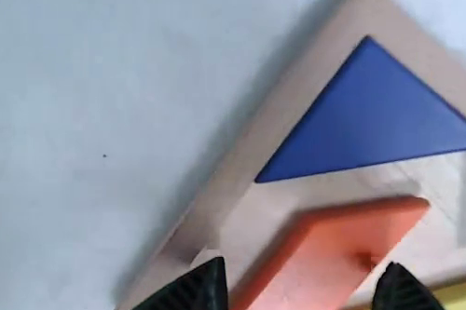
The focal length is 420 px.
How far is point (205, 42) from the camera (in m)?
0.122
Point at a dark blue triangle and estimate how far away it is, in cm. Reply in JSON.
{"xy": [371, 114], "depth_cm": 12.1}
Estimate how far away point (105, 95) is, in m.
0.124
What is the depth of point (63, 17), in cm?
11.8
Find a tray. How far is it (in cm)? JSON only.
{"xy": [247, 174], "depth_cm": 12.5}
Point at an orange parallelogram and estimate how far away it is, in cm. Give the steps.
Location: (326, 262)
Edge pixels: (285, 235), (350, 294)
Size in the image = sqrt((350 - 285)^2 + (294 - 235)^2) = 88 px
Real size ≈ 3.0 cm
Depth = focal length * real size / size in the image = 420 * 3.0 / 88 = 14.3 cm
